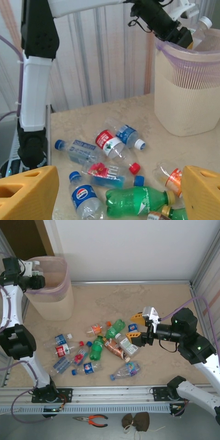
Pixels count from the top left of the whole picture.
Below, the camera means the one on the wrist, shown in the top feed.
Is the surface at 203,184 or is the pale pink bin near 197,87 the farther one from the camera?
pale pink bin near 197,87
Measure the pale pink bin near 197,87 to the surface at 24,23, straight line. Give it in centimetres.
44.4
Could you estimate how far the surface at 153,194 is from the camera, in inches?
16.2
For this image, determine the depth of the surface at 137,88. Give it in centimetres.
90.9
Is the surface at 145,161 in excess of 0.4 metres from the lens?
yes
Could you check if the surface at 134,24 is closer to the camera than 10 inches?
no
